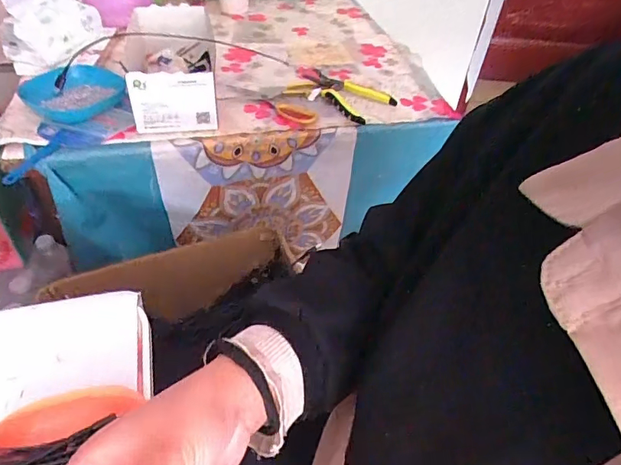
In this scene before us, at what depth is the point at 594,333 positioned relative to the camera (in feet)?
0.56

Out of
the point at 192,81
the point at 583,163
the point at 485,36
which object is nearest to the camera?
the point at 583,163

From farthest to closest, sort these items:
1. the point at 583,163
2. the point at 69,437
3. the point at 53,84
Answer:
the point at 53,84, the point at 69,437, the point at 583,163

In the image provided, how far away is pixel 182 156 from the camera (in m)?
0.69

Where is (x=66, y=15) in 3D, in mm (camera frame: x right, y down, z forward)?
(-401, -357, 762)

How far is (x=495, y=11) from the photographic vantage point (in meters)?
1.56

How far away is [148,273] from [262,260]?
0.21 meters

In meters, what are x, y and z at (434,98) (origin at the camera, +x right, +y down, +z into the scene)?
(0.226, -0.244, 0.840)

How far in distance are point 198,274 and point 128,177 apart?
0.25 meters

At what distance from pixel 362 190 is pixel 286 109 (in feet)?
0.71

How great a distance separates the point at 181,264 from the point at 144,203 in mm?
155

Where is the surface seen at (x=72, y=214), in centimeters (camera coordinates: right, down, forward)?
(-36.4, -2.7, 70.6)

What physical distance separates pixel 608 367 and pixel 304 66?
78.0cm

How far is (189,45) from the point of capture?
0.81 meters

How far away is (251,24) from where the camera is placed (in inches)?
38.88

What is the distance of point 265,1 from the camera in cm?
112.3

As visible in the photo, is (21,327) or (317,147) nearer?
(21,327)

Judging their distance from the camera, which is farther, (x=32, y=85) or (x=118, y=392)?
(x=32, y=85)

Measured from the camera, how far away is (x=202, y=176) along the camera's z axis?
72.7 cm

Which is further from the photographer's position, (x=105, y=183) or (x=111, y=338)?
(x=105, y=183)

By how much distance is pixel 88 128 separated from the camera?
0.68 metres

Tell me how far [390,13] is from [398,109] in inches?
25.36

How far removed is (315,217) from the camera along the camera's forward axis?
88.2 cm
